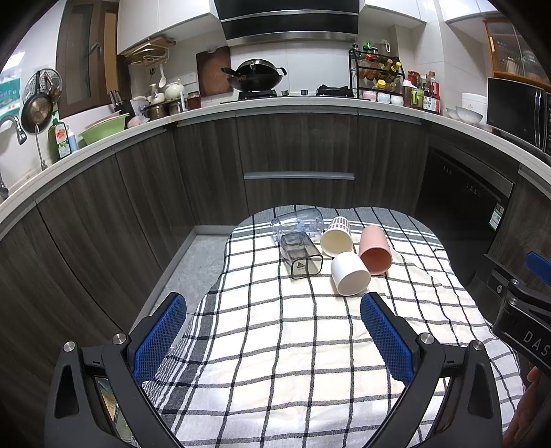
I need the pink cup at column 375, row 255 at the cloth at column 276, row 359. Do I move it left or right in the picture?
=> left
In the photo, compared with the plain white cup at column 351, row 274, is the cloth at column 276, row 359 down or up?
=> down
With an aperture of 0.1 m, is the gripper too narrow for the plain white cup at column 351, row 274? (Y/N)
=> N
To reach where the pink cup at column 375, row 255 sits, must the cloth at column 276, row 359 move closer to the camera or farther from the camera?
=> farther
